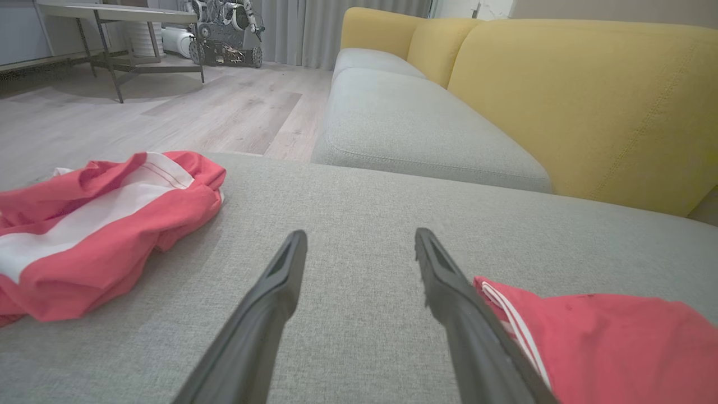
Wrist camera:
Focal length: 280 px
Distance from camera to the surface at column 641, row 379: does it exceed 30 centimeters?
No
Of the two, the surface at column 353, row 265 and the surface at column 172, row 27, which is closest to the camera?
The surface at column 353, row 265
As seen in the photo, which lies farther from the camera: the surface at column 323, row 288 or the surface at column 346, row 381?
The surface at column 323, row 288
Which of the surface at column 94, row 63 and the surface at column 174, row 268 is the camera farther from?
The surface at column 94, row 63
